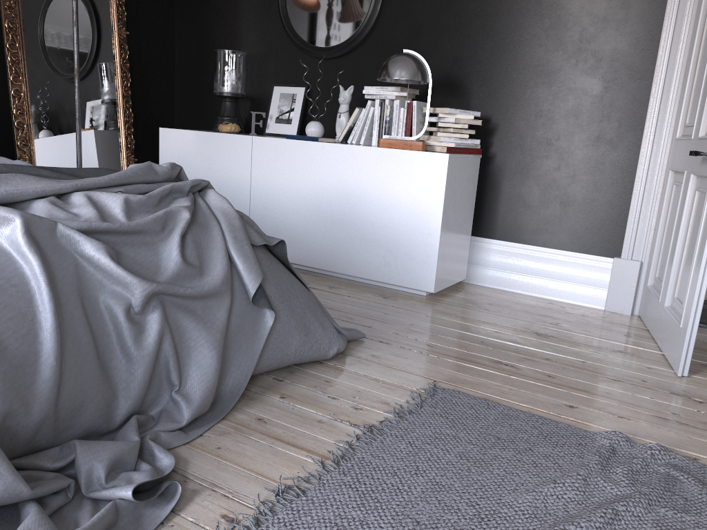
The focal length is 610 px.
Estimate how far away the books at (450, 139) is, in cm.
395.3
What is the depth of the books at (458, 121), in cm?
393.3
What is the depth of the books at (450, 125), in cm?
393.8
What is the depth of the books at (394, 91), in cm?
415.1
